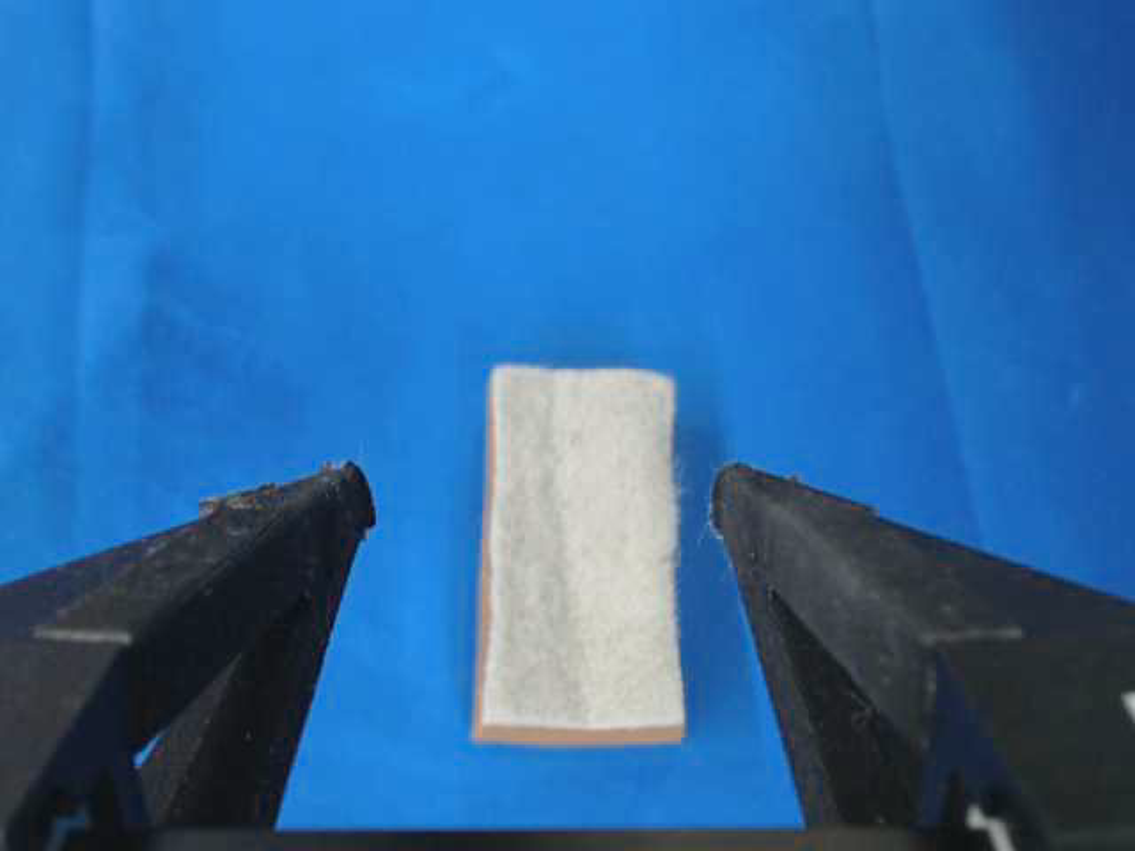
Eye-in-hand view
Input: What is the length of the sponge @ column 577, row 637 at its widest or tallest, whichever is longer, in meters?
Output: 0.108 meters.
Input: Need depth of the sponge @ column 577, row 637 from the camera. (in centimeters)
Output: 31.6 centimeters.
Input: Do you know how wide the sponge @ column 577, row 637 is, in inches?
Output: 2.1 inches.
